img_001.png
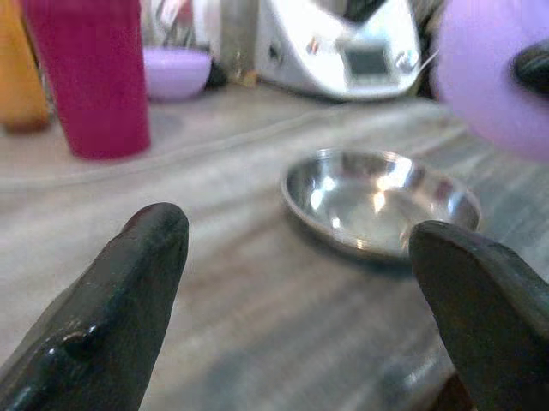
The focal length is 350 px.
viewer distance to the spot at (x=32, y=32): 0.287 m
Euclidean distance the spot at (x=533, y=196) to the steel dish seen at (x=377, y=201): 0.174 m
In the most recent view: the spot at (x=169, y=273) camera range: 0.084 m
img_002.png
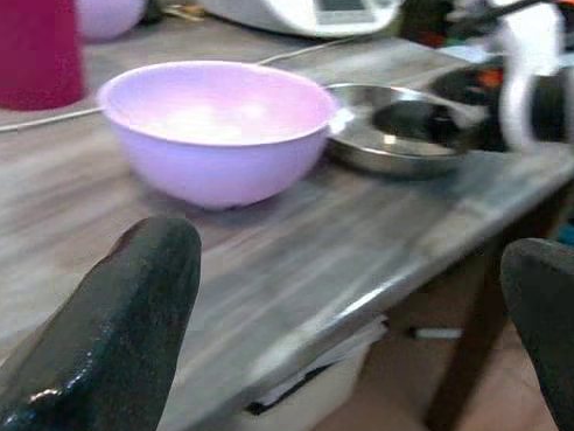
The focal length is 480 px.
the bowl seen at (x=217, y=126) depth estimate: 0.355 m
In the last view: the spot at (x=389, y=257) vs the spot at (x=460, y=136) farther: the spot at (x=460, y=136)
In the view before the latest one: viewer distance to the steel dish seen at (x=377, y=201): 0.302 m
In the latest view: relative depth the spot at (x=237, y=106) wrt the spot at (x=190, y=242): 0.263 m
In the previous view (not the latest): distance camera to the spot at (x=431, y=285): 0.090 m
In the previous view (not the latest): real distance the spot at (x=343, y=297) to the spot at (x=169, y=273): 0.156 m
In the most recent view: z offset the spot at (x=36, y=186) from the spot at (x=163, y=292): 0.232 m
